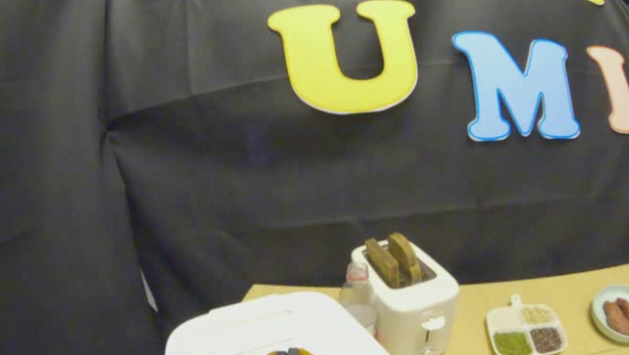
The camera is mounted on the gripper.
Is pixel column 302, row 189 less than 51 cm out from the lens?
No
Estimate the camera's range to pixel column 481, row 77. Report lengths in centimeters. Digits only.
65.0
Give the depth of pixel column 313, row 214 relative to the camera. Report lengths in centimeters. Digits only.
76.6
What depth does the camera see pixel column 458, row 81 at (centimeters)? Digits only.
66.4
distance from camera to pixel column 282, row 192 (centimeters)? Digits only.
76.6
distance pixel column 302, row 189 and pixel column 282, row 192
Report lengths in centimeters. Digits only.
5.2
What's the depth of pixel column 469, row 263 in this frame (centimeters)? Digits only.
73.6
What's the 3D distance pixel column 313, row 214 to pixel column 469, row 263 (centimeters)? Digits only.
45.7
